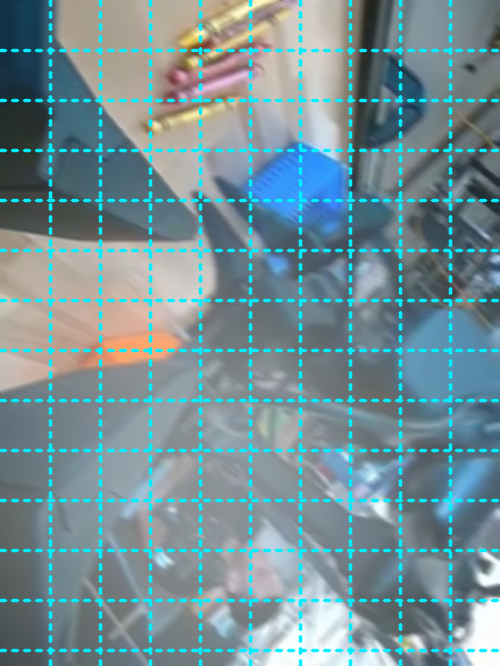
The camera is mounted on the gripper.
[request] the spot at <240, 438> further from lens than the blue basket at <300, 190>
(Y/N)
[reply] Y
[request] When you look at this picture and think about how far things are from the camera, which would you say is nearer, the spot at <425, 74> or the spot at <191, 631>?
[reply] Depth-wise, of the spot at <425, 74> and the spot at <191, 631>, the nearer is the spot at <425, 74>.
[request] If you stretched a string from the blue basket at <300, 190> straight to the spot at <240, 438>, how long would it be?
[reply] The actual distance between the blue basket at <300, 190> and the spot at <240, 438> is close to 32.5 cm.
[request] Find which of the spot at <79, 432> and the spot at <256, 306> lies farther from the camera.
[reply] Seen from the camera, of the spot at <79, 432> and the spot at <256, 306> the further one is the spot at <256, 306>.
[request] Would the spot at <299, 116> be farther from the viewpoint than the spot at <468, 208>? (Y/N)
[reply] N
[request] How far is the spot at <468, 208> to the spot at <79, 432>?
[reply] Measured in 3D, the distance from the spot at <468, 208> to the spot at <79, 432> is 485.9 cm.
